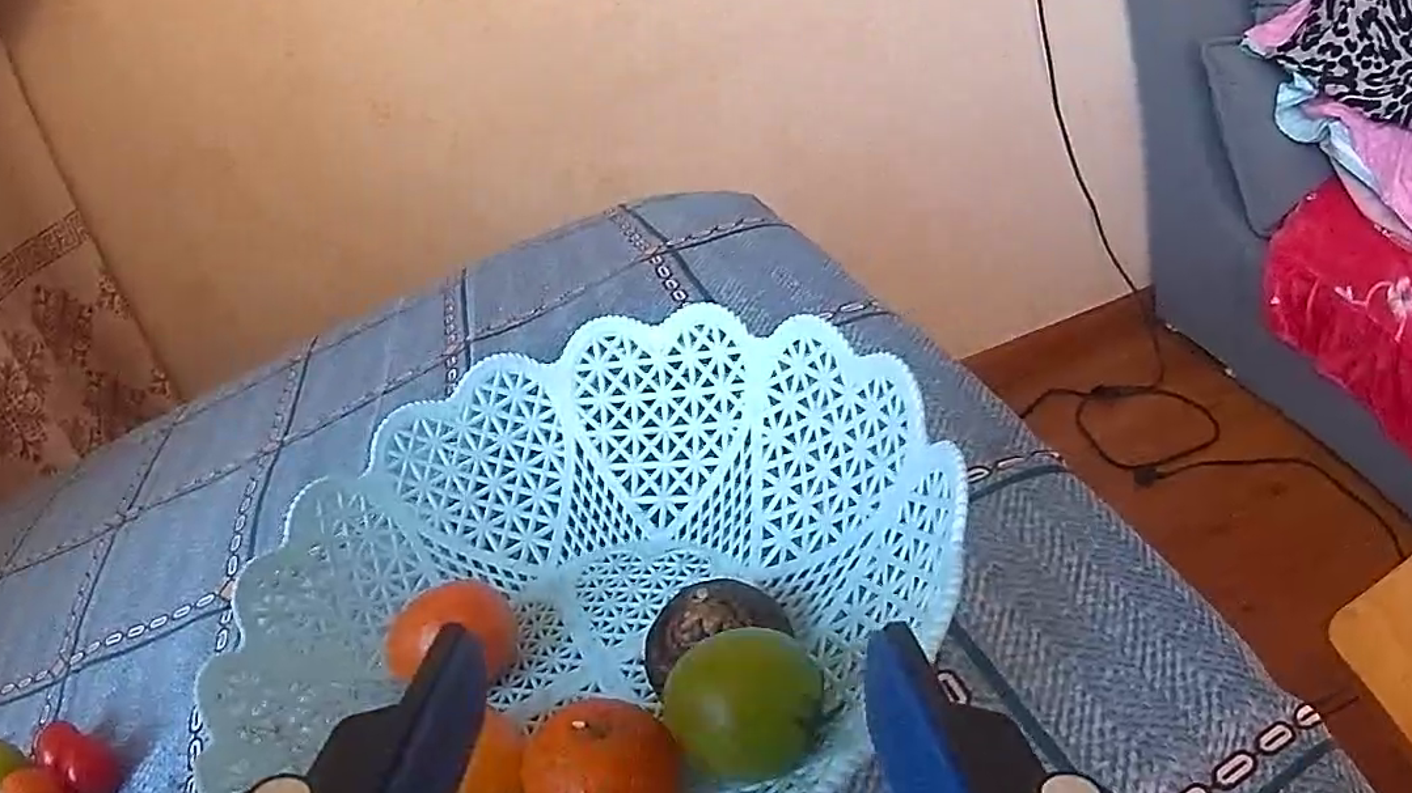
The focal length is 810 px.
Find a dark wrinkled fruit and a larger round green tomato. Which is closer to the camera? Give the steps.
Dark wrinkled fruit: pixel (710, 606), depth: about 20.0 cm
Larger round green tomato: pixel (745, 688), depth: about 16.2 cm
Compare the depths: 16.2 < 20.0
Closer: larger round green tomato
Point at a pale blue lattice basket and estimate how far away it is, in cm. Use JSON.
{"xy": [594, 482], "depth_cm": 28.3}
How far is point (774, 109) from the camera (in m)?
1.10
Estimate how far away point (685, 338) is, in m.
0.27
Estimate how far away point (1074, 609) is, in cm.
19.5
